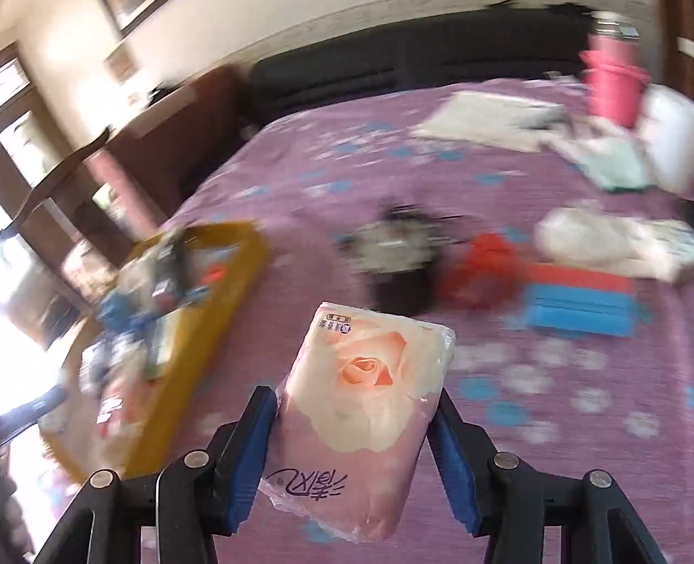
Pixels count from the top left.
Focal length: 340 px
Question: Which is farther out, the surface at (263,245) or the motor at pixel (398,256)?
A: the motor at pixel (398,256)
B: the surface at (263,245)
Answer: B

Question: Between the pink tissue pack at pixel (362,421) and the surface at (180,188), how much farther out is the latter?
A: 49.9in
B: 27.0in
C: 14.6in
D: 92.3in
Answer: A

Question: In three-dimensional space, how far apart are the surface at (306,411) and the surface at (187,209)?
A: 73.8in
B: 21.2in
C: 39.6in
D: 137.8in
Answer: B

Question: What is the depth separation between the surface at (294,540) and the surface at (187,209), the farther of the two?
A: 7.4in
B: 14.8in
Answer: B

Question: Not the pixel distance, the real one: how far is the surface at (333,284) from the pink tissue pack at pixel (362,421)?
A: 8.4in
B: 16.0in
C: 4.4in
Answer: A

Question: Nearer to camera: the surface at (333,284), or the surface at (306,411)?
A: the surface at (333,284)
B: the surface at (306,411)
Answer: B

